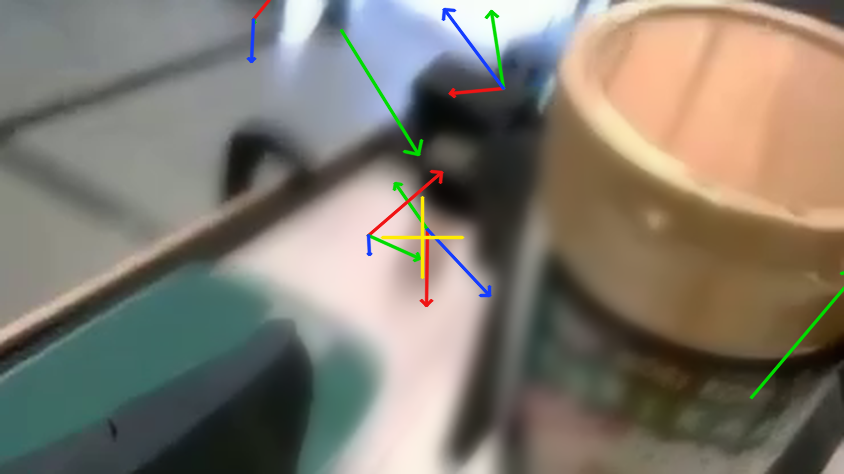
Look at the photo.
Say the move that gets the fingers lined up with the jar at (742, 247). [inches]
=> 0.7 inches right, then 0.9 inches up
